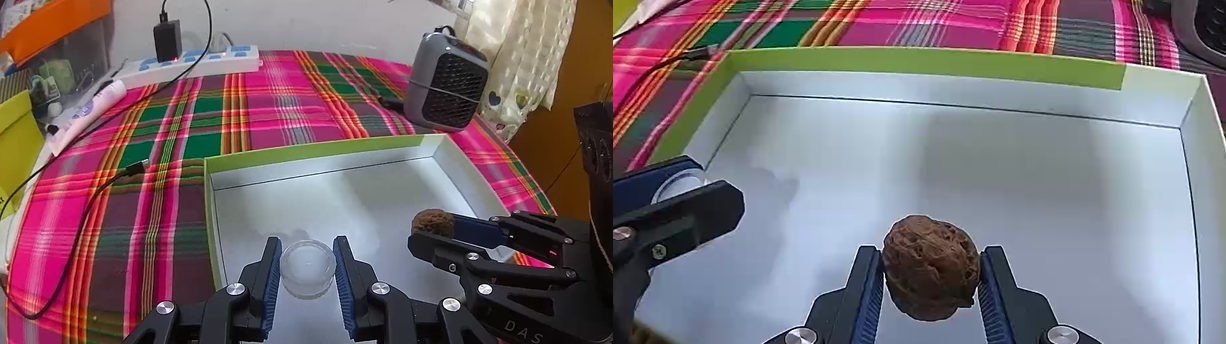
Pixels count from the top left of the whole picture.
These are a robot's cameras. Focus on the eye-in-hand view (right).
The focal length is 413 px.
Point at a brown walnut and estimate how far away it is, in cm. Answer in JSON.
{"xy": [931, 276], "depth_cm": 10.6}
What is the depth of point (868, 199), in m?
0.17
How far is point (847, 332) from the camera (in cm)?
8.1
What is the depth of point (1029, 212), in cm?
15.9
